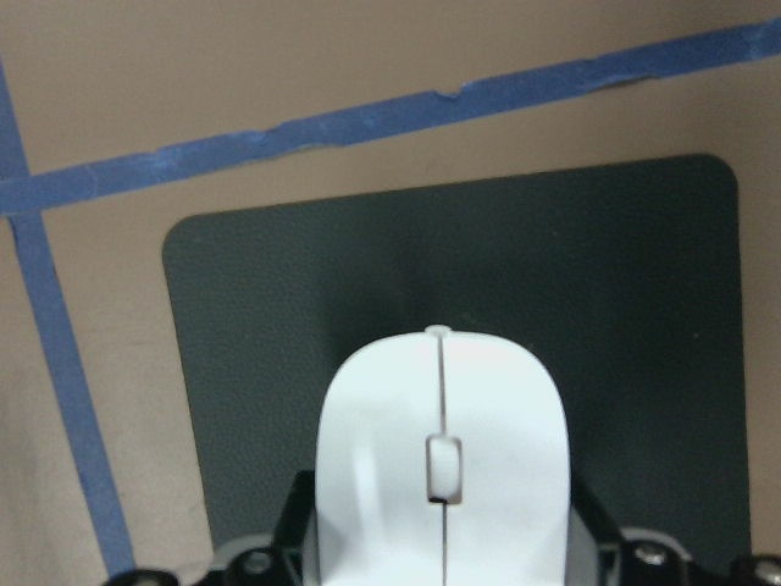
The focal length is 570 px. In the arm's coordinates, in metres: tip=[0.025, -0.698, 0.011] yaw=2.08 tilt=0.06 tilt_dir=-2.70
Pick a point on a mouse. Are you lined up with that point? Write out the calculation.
Mouse: at (443, 457)
Where the gripper would land: (434, 497)
Offset right in the image ≈ -0.001 m
Offset up in the image ≈ 0.023 m
Image right, in the arm's axes = (cos(yaw), sin(yaw)) = (cos(2.08), sin(2.08)) = (-0.487, 0.873)
Image up, in the arm's axes = (-sin(yaw), cos(yaw)) = (-0.873, -0.487)
Move = offset right · image right + offset up · image up = -0.001 · (-0.487, 0.873) + 0.023 · (-0.873, -0.487) = (-0.020, -0.012) m
Target = tip + move = (0.025, -0.698) + (-0.020, -0.012) = (0.005, -0.710) m
Length of the move = √((-0.020)² + (-0.012)²) = 0.023 m
Lined up (within 0.02 m)? 0.023 ≥ 0.02, so no
